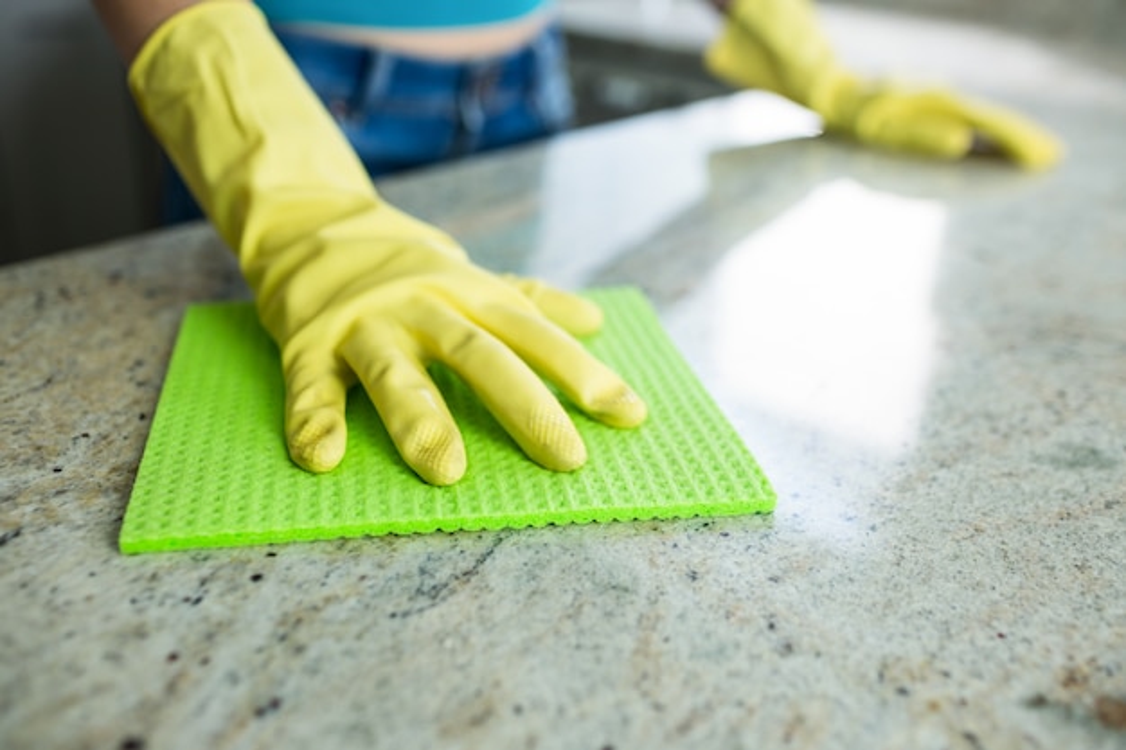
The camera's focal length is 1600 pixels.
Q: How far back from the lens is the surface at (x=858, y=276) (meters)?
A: ~0.68m
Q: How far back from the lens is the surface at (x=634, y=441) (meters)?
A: ~0.52m
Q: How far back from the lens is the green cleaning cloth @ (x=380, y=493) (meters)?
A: ~0.49m
